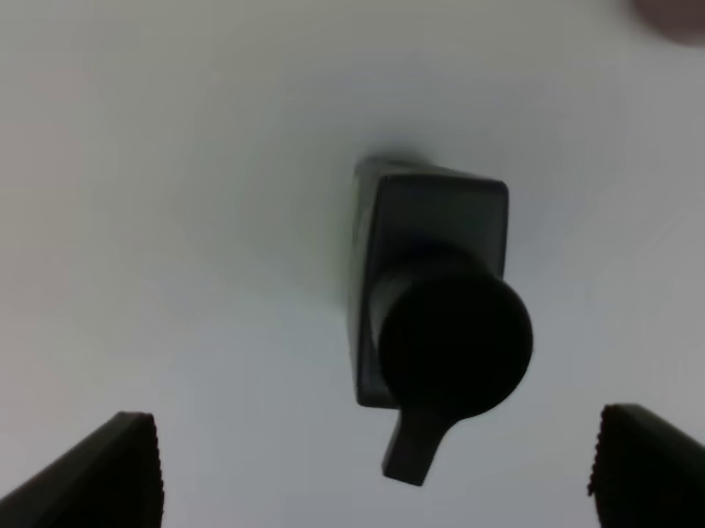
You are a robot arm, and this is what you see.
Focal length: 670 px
pixel (454, 20) depth estimate = 9 inches.
distance from pixel (242, 200) to pixel (669, 185) = 6 inches.
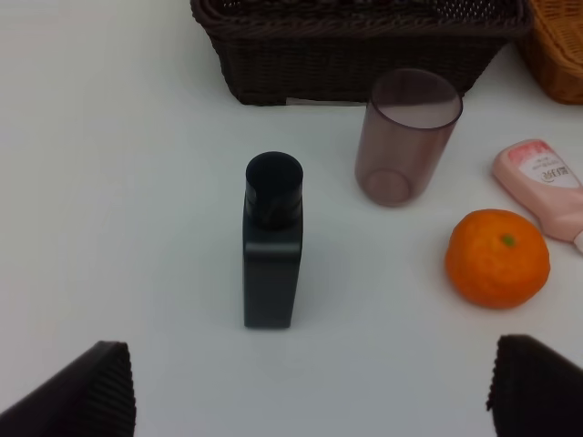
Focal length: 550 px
pixel (167, 82) depth estimate = 21 inches.
distance from pixel (338, 175) to pixel (414, 272) = 4 inches.
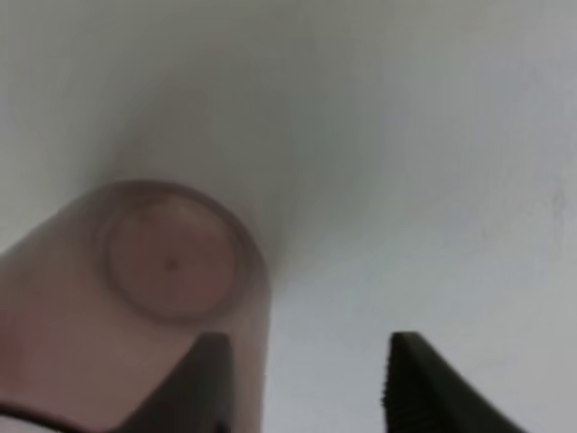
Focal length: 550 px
pixel (292, 215) depth estimate = 5 inches.
distance from pixel (280, 205) to pixel (498, 96) = 2 inches.
